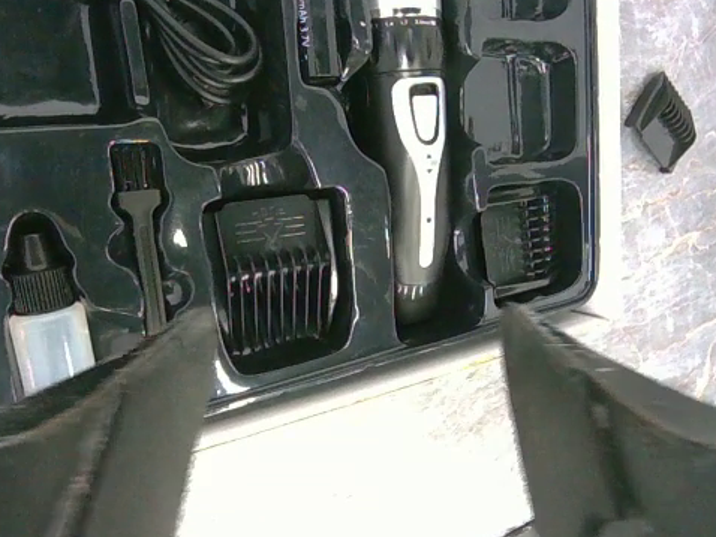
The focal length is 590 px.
Q: What is the depth value of the point at x=47, y=483? Answer in centimetres. Roughly is fine.
A: 7 centimetres, roughly.
Q: How far from the camera would you say the point at x=504, y=12 is? Answer in centimetres. Roughly is fine.
A: I'd say 25 centimetres.
Q: For this photo, is the point at x=664, y=258 or the point at x=499, y=187 closer to the camera?
A: The point at x=499, y=187 is in front.
Q: Who's closer to the camera, the point at x=51, y=180 or the point at x=357, y=114?
A: The point at x=51, y=180 is closest.
Q: Depth of the point at x=418, y=267 from the viewer? Answer in centimetres. Roughly is fine.
A: It's about 24 centimetres away.
Q: Estimate the real-world distance between the point at x=499, y=187 and the point at x=664, y=258. Answer in centimetres. Roughly is fine.
A: Close to 20 centimetres.
